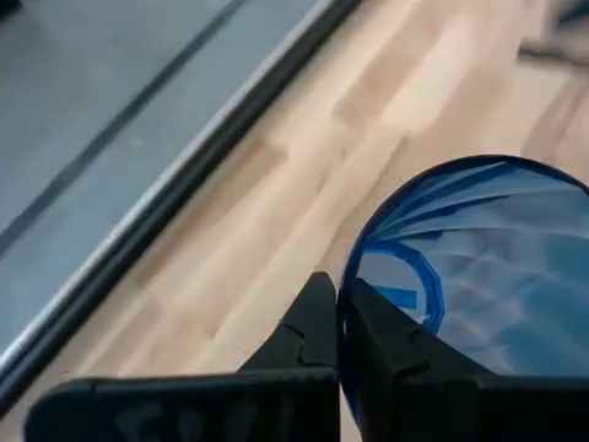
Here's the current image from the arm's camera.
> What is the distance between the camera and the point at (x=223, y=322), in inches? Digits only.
12.5
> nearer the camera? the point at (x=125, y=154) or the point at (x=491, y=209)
point at (x=491, y=209)
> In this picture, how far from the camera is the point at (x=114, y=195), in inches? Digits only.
61.4
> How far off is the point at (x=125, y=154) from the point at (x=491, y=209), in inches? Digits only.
67.1
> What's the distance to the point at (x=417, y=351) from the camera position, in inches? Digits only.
2.5
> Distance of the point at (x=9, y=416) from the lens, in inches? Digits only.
12.5
